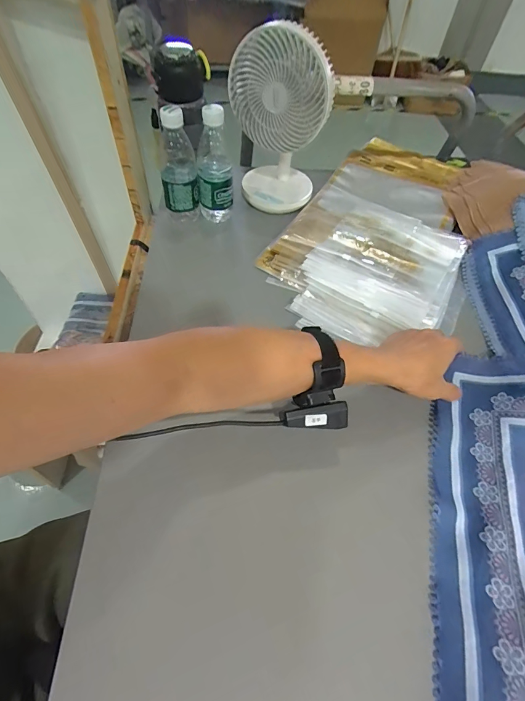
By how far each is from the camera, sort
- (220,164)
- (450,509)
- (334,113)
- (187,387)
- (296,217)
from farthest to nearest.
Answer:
(334,113), (296,217), (220,164), (450,509), (187,387)

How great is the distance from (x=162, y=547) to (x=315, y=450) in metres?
0.191

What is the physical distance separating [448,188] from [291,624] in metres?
0.751

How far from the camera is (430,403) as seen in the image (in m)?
0.464

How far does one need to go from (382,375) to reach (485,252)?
376mm

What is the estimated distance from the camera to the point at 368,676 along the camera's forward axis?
33.2cm

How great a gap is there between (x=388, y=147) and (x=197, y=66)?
1.368 ft

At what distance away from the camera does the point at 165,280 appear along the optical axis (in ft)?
2.128

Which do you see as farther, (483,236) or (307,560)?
(483,236)

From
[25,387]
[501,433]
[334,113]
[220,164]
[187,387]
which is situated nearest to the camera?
[25,387]

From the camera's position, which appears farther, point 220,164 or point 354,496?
point 220,164

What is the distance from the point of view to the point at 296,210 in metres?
0.671

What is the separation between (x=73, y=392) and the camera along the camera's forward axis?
234 millimetres

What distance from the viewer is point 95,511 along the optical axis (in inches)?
14.14

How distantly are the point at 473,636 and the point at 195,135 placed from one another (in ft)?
2.356

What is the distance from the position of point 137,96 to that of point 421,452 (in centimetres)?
279.8

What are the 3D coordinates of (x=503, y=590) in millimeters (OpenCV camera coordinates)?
(227, 226, 342)

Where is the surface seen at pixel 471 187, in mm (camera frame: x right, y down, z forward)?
(390, -304, 676)

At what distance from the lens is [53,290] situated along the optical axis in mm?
943

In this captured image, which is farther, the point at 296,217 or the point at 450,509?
the point at 296,217

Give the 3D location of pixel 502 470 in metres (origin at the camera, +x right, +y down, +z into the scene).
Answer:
(0.273, 0.136, 0.412)

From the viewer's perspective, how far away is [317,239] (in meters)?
0.615

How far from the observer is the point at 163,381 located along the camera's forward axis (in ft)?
0.929
